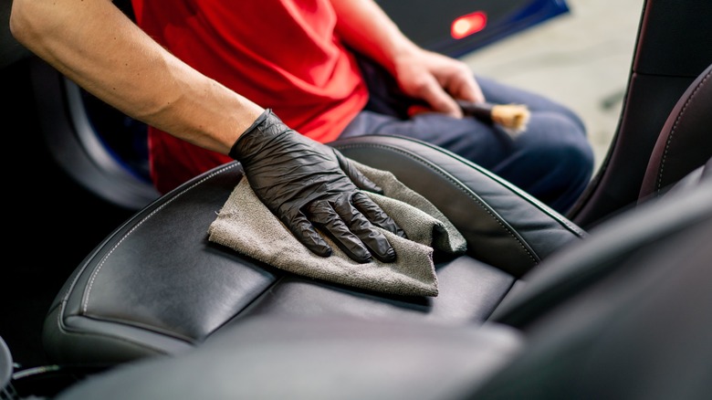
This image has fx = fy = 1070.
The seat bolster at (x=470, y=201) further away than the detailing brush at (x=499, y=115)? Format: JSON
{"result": false}
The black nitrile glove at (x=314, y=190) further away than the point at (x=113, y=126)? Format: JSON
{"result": false}
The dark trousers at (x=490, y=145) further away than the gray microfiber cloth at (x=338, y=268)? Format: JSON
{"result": true}
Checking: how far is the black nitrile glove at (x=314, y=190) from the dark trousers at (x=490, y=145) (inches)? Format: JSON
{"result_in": 13.6}
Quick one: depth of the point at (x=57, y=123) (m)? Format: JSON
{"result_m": 1.690}
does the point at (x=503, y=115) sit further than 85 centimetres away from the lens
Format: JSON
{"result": true}
